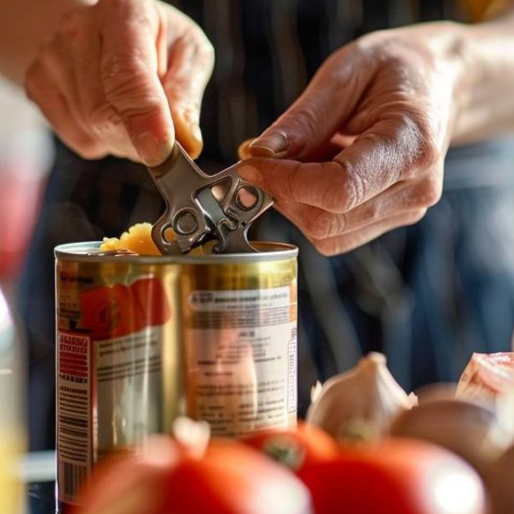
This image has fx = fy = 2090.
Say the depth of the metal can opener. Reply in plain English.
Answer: The estimated depth of the metal can opener from the camera is 0.67 metres.
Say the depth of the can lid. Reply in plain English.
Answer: The estimated depth of the can lid from the camera is 0.63 metres.
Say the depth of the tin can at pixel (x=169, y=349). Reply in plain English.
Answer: The estimated depth of the tin can at pixel (x=169, y=349) from the camera is 0.63 metres.
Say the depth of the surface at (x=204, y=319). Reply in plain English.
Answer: The estimated depth of the surface at (x=204, y=319) from the camera is 0.63 metres.
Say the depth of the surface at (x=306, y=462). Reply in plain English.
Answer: The estimated depth of the surface at (x=306, y=462) from the camera is 0.59 metres.
